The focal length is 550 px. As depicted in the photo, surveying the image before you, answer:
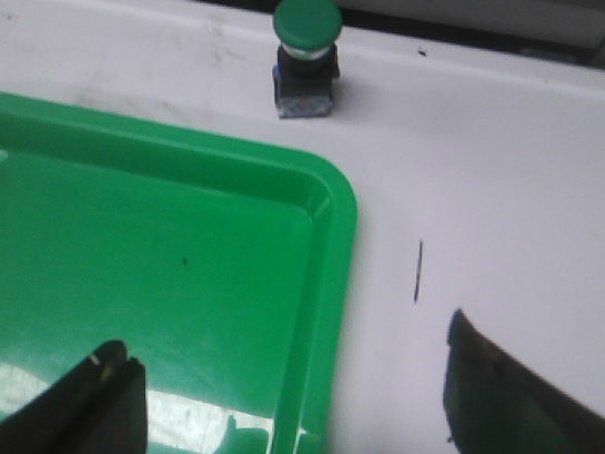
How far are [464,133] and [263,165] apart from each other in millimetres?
144

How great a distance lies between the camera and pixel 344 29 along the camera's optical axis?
1.312 feet

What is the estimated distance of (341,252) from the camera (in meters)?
0.306

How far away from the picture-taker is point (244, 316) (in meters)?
0.313

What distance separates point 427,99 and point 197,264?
7.63 inches

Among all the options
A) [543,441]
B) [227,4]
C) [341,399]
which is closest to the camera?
[543,441]

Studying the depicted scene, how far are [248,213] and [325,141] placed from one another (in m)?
0.073

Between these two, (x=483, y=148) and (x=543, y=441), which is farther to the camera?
(x=483, y=148)

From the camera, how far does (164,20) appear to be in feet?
1.285

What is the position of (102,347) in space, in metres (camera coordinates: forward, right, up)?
(0.105, -0.039, -0.024)

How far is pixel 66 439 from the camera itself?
0.080 m

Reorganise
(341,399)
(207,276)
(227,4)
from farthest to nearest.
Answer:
(227,4) → (207,276) → (341,399)

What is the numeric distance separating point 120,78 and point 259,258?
0.161 meters

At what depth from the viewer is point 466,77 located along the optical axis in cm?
39.0

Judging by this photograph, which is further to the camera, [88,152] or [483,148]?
[483,148]

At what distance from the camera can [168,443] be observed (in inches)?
11.25

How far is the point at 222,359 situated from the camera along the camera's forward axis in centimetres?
30.4

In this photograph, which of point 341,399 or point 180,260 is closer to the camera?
point 341,399

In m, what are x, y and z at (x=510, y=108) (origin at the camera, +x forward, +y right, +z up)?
(0.382, 0.141, 0.081)

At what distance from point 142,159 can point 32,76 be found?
111 millimetres

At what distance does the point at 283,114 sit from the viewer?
36.3cm

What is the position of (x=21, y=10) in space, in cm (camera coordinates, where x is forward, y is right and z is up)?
(38.7, -20.1, 15.5)

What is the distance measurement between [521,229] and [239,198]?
0.177 meters
